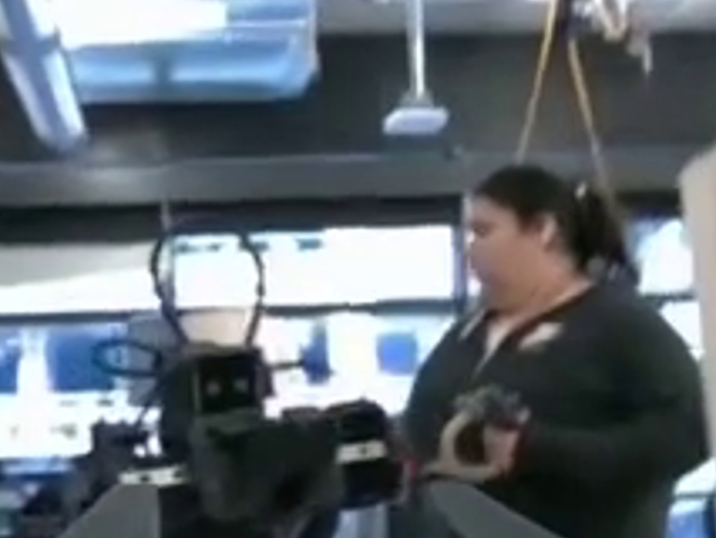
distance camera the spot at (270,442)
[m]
0.6 m
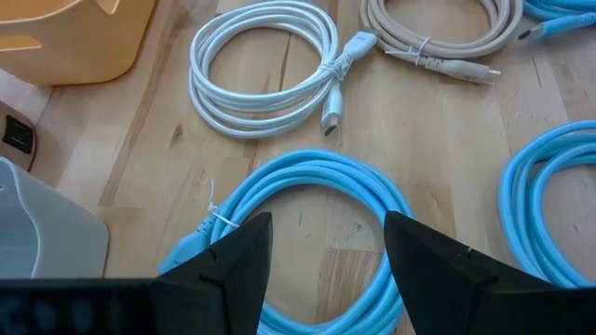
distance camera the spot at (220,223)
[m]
0.2 m
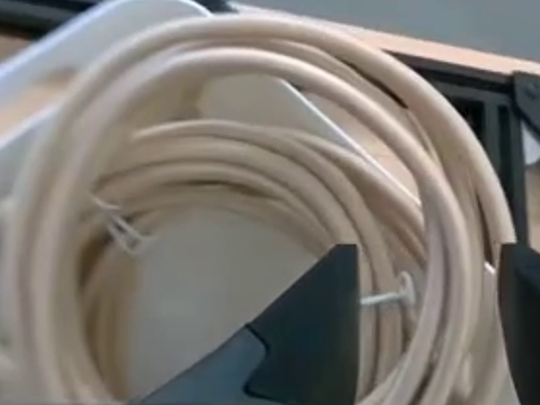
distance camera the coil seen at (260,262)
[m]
0.2 m
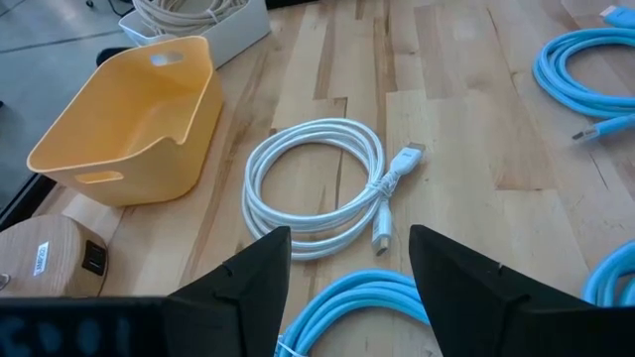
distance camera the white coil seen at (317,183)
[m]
0.3 m
